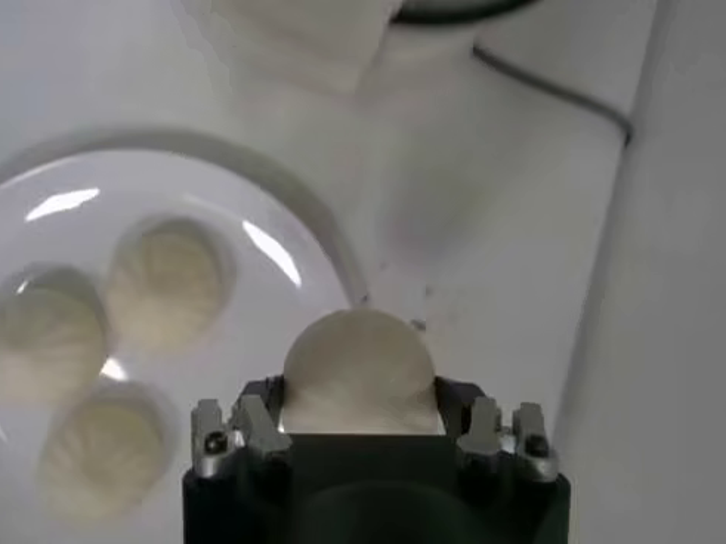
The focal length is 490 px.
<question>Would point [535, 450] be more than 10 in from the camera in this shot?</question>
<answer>no</answer>
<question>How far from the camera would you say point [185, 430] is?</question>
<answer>15.1 in</answer>
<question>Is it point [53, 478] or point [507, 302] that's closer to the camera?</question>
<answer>point [53, 478]</answer>
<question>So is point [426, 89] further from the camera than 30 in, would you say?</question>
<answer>no</answer>
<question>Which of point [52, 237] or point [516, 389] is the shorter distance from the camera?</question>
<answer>point [52, 237]</answer>
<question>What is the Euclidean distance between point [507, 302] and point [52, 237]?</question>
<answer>15.4 in</answer>
